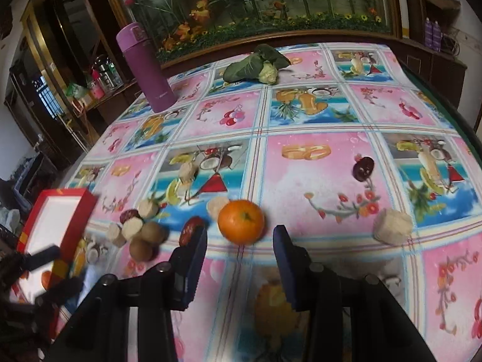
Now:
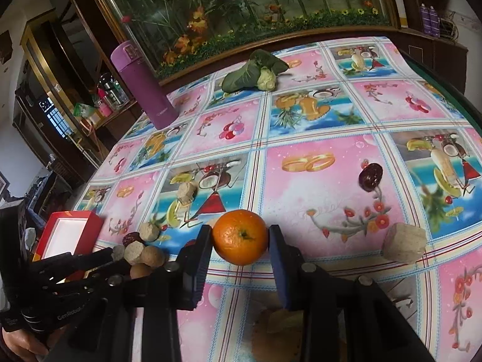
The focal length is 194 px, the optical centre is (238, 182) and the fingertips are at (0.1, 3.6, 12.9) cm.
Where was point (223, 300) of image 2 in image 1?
[225, 274]
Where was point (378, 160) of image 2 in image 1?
[370, 155]
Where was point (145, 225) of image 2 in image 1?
[145, 202]
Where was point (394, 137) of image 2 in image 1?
[386, 136]
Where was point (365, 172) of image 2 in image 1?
[358, 164]
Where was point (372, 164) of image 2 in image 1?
[365, 157]
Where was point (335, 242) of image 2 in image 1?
[330, 222]
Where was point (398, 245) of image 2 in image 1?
[387, 228]
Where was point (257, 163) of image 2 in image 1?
[258, 149]
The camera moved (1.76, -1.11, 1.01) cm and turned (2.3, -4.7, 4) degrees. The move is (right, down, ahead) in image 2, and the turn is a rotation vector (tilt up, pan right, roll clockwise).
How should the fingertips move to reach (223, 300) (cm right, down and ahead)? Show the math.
Same point in image 1: (225, 274)
Lens distortion: noticeable, but triangulation still works here
With the camera's turn undone = (225, 274) rotated by (-2.3, 4.7, -4) degrees = (248, 284)
Parallax in x = 248 - 223 = 25 px
Pixels from centre = 248 - 238 = 10 px
Depth = (focal length * move right - pixels from centre * move ahead) / parallax = (194 * 1.76 - 10 * 1.01) / 25 = (341.44 - 10.1) / 25 = 331.34 / 25 = 13.3 cm
Right of the camera ~ -1.2 cm
Down from the camera ~ 9.3 cm
From the fingertips = (right, down, depth) - fingertips = (-1.2, 9.3, 13.3) - (0.1, 3.6, 12.9) = (-1.3, 5.7, 0.4) cm
If I closed now, would that point be between the fingertips? no
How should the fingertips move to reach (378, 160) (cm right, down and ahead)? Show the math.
Same point in image 1: (370, 155)
Lens distortion: too large to triangulate
Depth ~ 15.0 cm
Right of the camera ~ 13.4 cm
Down from the camera ~ -2.2 cm
From the fingertips = (right, down, depth) - fingertips = (13.4, -2.2, 15.0) - (0.1, 3.6, 12.9) = (13.3, -5.8, 2.1) cm
If I closed now, would that point be between the fingertips? no
